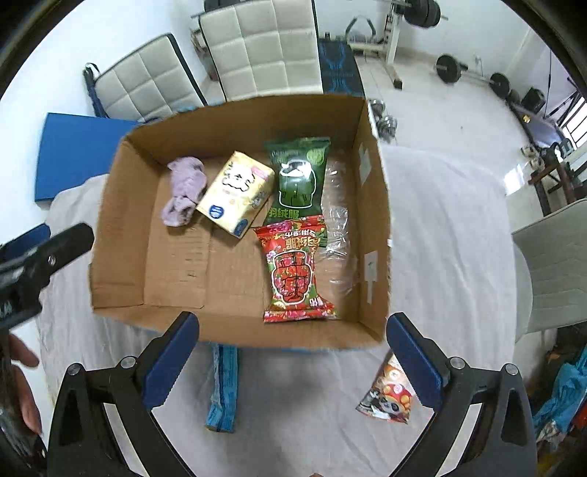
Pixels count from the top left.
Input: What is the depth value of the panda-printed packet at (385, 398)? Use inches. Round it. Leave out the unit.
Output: 9
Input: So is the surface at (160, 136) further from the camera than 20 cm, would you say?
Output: Yes.
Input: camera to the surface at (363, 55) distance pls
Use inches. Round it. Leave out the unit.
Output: 55
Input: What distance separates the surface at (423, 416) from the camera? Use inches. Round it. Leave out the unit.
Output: 9
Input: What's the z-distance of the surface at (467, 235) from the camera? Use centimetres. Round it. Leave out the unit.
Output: 28
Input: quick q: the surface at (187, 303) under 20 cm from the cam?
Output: No.
